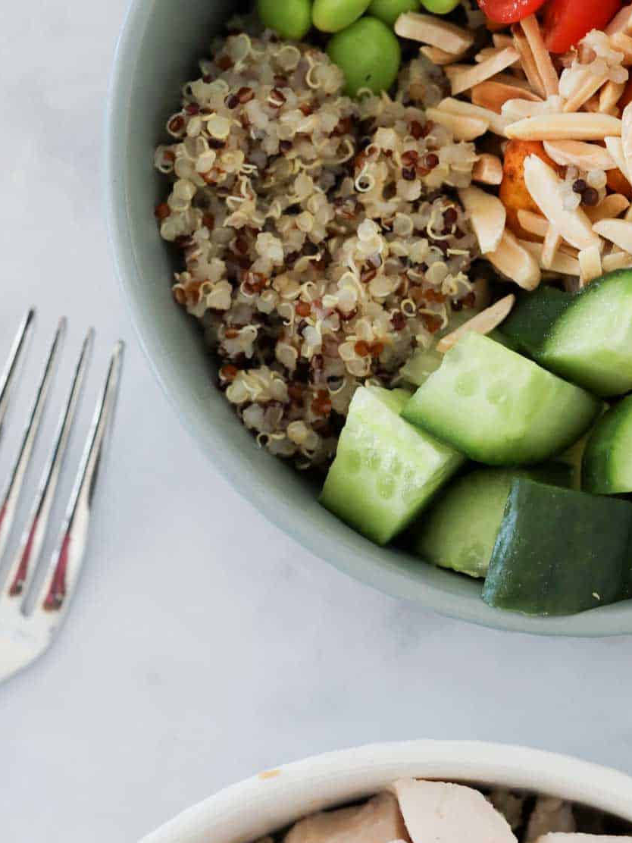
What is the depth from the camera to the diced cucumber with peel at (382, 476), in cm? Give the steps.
Opposite edges: (407, 399), (321, 500)
True span across the view ~ 2.2 cm
Span in pixels = sqrt((407 - 321)**2 + (500 - 399)**2) = 133 px
Focal length ~ 2730 px
Depth = focal length * true span / span in pixels = 2730 * 2.2 / 133 = 45.2 cm
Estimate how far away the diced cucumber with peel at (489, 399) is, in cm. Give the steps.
Opposite edges: (437, 367), (572, 445)
True span across the view ~ 2.6 cm
Span in pixels = sqrt((572 - 437)**2 + (445 - 367)**2) = 156 px
Depth = focal length * true span / span in pixels = 2730 * 2.6 / 156 = 45.5 cm
